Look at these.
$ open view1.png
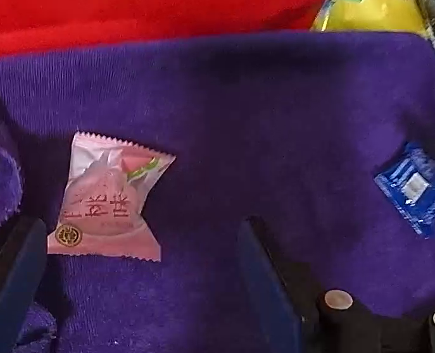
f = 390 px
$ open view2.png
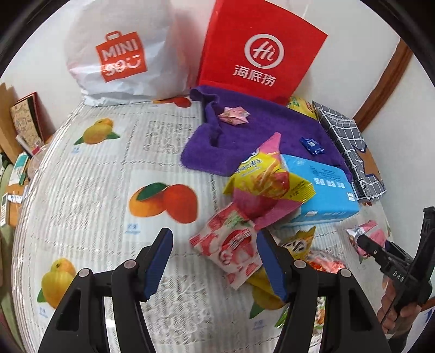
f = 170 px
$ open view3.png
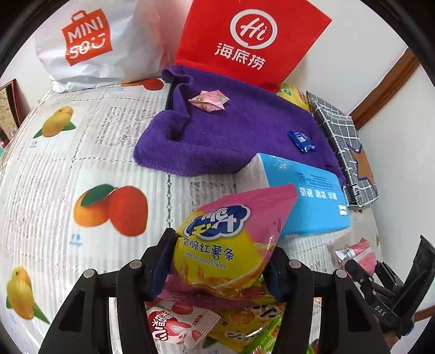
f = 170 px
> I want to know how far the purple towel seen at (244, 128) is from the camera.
25.9 cm
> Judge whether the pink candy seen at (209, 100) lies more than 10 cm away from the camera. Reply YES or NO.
YES
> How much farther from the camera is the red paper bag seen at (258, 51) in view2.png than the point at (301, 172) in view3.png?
7.8 cm
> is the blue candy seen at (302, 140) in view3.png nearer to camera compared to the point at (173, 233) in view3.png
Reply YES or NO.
NO
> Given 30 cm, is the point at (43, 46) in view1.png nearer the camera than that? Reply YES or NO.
YES
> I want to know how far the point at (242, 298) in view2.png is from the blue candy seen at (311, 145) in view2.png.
33.9 cm
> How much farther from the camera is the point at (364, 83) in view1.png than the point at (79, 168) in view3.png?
12.1 cm
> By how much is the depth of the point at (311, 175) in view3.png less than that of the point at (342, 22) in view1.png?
8.1 cm
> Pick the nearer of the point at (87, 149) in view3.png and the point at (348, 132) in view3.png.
The point at (87, 149) in view3.png
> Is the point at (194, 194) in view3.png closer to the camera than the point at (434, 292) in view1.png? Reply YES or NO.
YES
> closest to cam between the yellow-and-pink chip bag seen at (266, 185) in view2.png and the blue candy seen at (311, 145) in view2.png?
The yellow-and-pink chip bag
